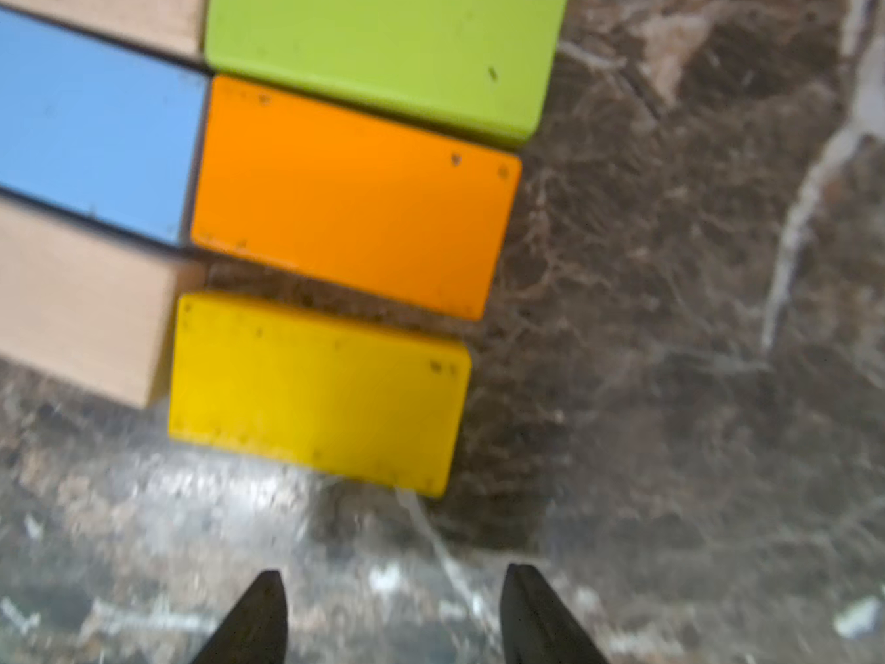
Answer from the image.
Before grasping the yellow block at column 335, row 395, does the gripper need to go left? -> yes
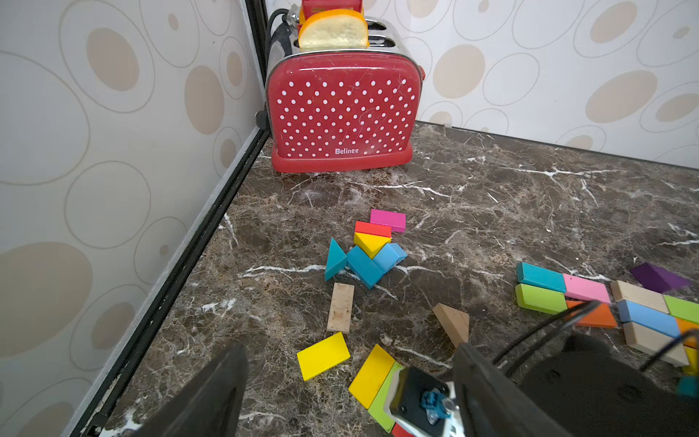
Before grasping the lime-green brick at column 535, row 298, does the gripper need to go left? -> no
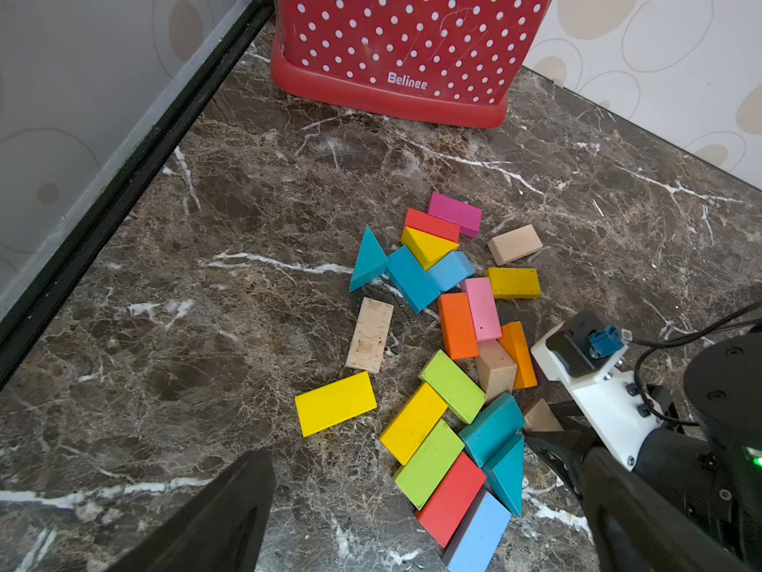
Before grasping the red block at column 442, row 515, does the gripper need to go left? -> no
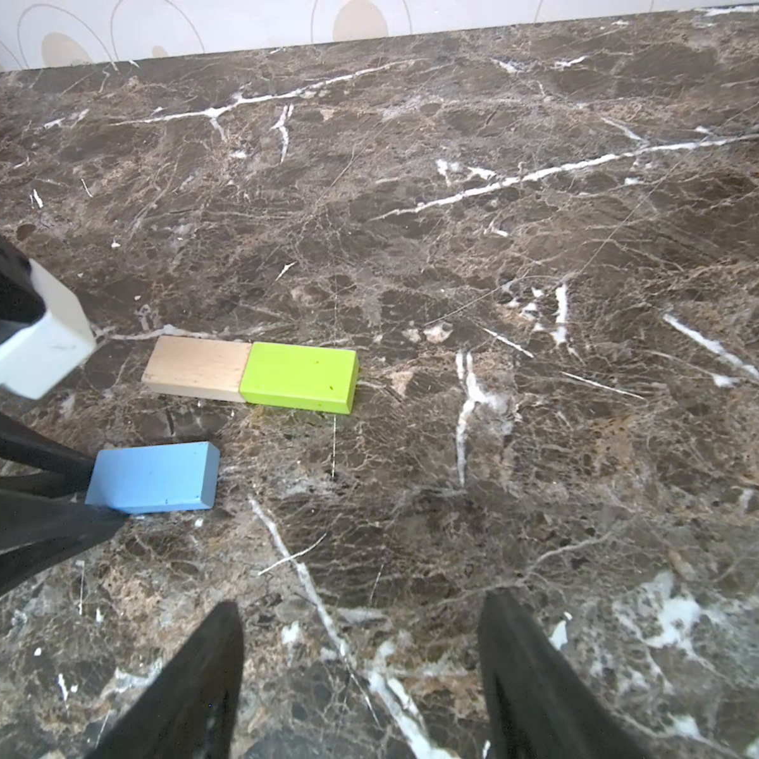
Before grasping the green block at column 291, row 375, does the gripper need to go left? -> yes
